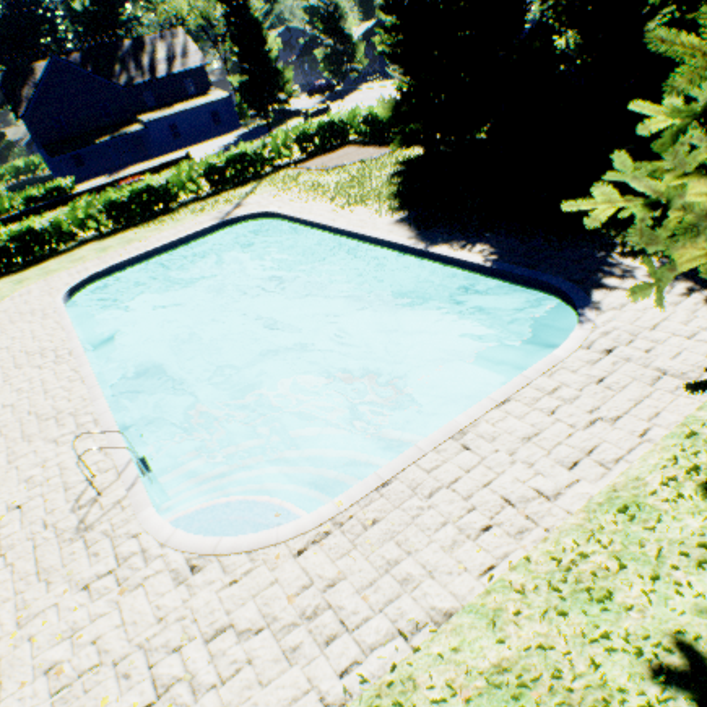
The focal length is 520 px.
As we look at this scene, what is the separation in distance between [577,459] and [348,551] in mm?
3586

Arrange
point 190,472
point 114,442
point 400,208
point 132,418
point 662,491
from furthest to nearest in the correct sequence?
point 400,208 → point 132,418 → point 190,472 → point 114,442 → point 662,491

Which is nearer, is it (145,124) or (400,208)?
(400,208)

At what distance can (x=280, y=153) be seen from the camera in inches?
1331

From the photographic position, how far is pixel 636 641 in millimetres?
5192

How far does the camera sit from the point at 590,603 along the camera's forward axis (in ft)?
18.4

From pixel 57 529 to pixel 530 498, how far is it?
26.2ft

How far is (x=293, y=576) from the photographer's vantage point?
275 inches

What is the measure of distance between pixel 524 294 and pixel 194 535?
958 cm

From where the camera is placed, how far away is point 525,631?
5.56m

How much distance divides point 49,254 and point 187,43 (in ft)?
154

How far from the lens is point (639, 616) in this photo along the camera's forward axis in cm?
539

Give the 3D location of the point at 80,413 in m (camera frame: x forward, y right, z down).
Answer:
(12.54, -6.52, 1.47)

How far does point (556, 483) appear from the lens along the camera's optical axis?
23.6 ft

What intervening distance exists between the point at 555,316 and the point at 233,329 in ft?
43.0

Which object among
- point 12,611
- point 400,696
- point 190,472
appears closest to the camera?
point 400,696

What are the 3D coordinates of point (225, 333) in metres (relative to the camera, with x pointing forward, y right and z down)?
(21.08, -5.13, -0.73)

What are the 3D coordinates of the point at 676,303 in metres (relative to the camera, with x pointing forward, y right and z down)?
(10.21, 6.41, -0.97)

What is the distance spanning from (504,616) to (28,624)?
22.0 ft

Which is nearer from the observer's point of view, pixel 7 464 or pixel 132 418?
pixel 7 464

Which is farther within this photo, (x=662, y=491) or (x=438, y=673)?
(x=662, y=491)

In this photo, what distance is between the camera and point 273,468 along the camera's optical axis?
404 inches

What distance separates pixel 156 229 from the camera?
91.0 ft
